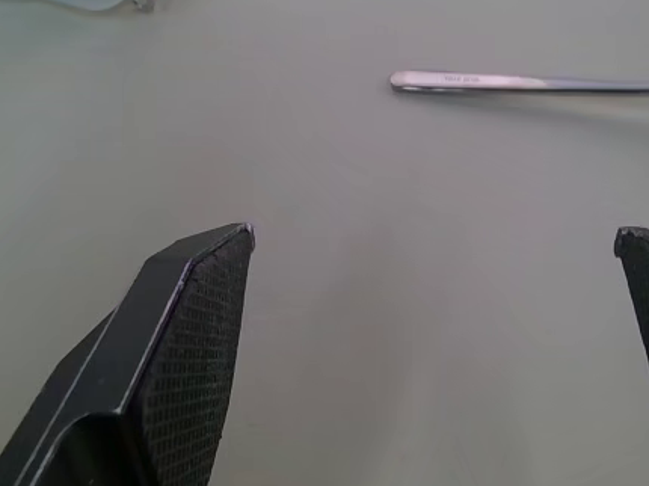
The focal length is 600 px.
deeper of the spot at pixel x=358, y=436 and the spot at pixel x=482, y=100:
spot at pixel x=482, y=100
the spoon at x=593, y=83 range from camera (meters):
0.211
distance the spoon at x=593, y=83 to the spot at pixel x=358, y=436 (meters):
0.155
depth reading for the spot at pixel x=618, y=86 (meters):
0.208
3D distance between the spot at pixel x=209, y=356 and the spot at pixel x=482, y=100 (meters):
0.173
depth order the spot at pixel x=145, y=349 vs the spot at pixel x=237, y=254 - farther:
spot at pixel x=237, y=254
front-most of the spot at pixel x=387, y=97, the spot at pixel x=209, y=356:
spot at pixel x=209, y=356
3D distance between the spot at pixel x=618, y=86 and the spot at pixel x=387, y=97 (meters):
0.085
